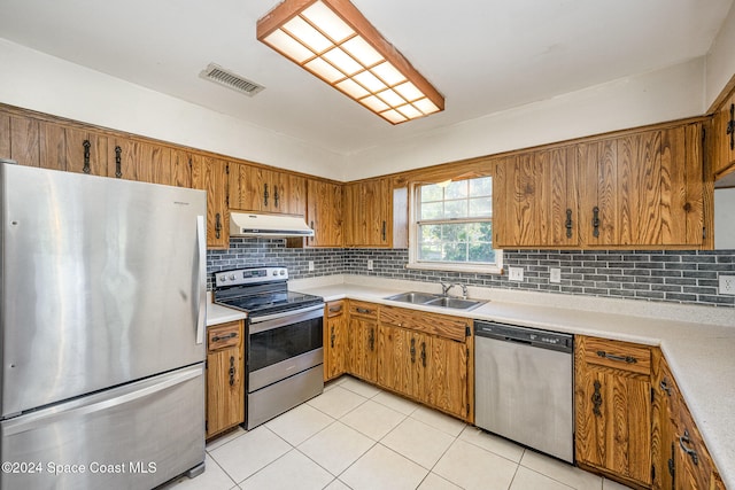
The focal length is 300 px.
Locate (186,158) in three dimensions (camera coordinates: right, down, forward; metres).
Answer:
(-1.42, -0.68, 2.39)

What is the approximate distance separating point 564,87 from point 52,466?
366cm

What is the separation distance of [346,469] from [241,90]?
8.80ft

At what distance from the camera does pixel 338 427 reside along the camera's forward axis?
93.0 inches

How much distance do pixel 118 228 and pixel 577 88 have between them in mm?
3049

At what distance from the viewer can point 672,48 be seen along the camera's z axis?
174 centimetres

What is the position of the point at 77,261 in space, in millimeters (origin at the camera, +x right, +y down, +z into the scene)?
(-1390, 77, 1458)

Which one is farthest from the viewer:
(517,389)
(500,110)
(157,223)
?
(500,110)

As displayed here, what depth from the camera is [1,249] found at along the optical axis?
1296mm

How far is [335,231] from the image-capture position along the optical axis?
11.8ft

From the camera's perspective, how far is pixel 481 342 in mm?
2256

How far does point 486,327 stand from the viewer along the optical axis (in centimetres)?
223

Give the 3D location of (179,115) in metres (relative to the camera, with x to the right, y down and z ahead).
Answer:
(-1.45, -1.00, 2.35)

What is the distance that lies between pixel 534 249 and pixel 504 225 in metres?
0.31

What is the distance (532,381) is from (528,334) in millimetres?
316

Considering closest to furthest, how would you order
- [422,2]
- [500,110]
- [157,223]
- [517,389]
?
[422,2], [157,223], [517,389], [500,110]

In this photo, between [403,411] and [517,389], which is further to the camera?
[403,411]

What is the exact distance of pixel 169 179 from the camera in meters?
2.29

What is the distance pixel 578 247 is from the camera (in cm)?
219

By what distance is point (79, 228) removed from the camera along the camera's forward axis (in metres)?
1.47

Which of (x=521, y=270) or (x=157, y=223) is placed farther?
(x=521, y=270)

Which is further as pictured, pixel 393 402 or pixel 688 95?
pixel 393 402

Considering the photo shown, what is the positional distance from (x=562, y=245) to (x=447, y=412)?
159cm
